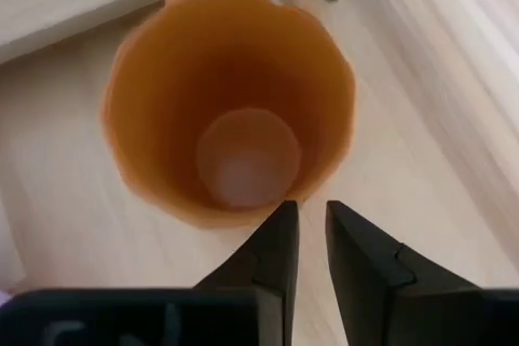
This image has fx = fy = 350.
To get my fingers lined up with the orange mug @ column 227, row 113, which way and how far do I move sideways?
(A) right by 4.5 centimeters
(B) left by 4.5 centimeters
B
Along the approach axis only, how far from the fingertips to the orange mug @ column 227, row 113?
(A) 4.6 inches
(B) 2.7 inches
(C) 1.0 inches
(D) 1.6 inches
A
